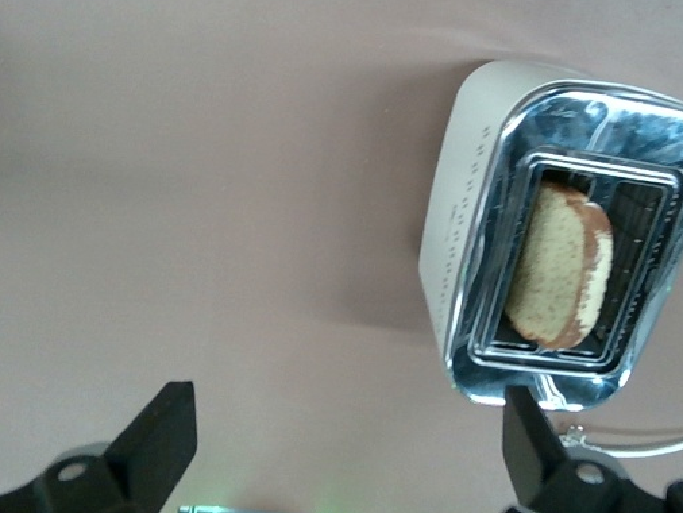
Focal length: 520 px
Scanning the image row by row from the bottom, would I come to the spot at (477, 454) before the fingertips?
yes

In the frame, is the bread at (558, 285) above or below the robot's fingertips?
above

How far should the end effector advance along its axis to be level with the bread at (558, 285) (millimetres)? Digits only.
174

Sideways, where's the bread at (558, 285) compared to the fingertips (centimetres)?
12.2 right

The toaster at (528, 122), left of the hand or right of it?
right

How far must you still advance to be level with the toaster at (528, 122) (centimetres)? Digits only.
17.3

